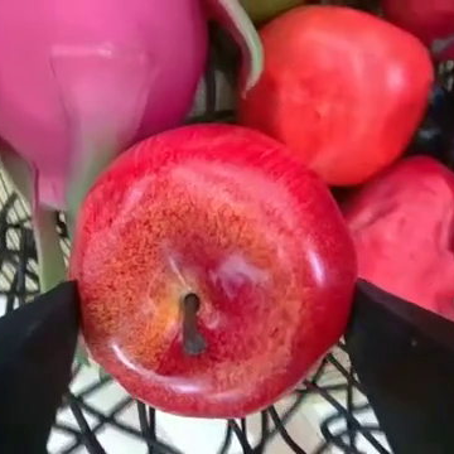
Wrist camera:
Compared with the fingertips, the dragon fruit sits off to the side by 37 millimetres to the left.
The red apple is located 19 millimetres from the end effector's fingertips.
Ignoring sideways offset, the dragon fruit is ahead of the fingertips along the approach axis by 23 millimetres.
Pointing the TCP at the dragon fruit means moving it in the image up.
